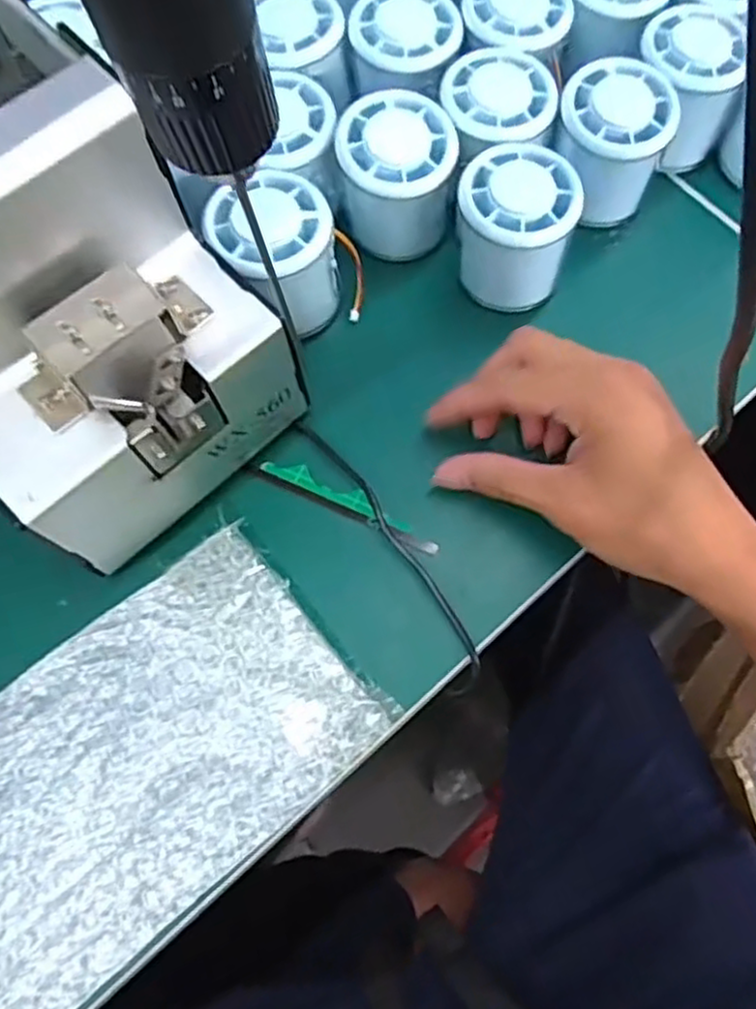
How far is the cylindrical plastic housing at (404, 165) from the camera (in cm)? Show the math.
Edge pixels: (396, 89), (396, 262)
True size ≈ 8.8 cm
Size in pixels = 262 − 89 = 173 px
Focal length ≈ 710 px
Depth = focal length × true size ÷ size in pixels = 710 × 8.8 ÷ 173 = 36.1 cm
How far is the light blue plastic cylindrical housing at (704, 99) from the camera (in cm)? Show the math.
Edge pixels: (689, 4), (689, 171)
True size ≈ 9.1 cm
Size in pixels = 171 − 4 = 167 px
Depth = focal length × true size ÷ size in pixels = 710 × 9.1 ÷ 167 = 38.7 cm
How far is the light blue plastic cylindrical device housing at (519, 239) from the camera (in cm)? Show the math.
Edge pixels: (519, 143), (519, 314)
True size ≈ 8.5 cm
Size in pixels = 314 − 143 = 171 px
Depth = focal length × true size ÷ size in pixels = 710 × 8.5 ÷ 171 = 35.3 cm
